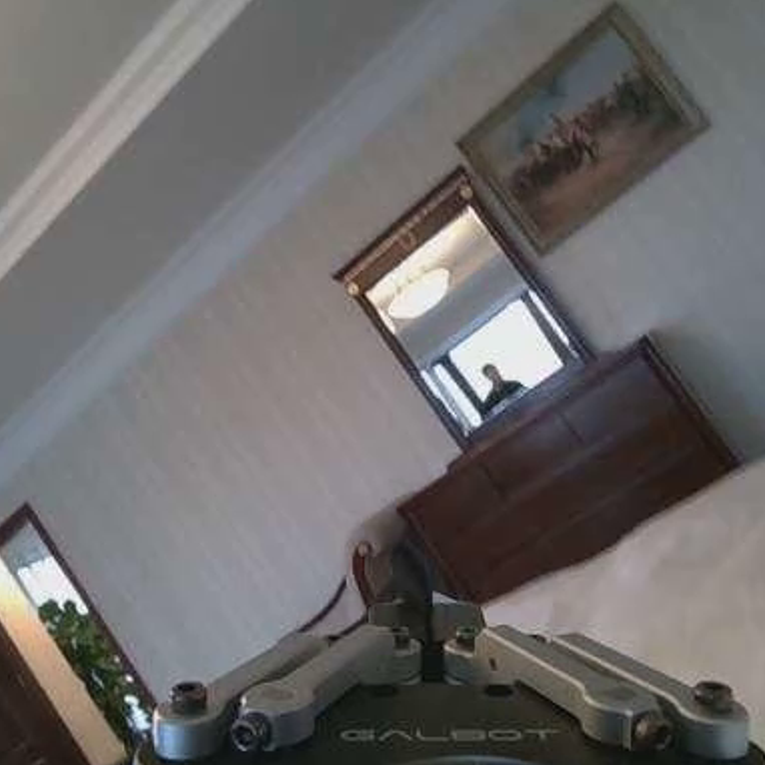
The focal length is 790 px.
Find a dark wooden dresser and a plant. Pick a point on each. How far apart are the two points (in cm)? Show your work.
Dark wooden dresser: pixel (621, 445), depth ~ 282.7 cm
Plant: pixel (79, 635), depth ~ 502.1 cm
Gap in the image plane ~ 307.3 cm
Depth gap = 502.1 - 282.7 = 219.4 cm
Distance = sqrt(gap in the image plane**2 + depth gap**2) = sqrt(307.3**2 + 219.4**2) = 377.6 cm
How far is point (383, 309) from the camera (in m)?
3.53
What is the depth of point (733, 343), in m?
3.07
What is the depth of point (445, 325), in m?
3.45
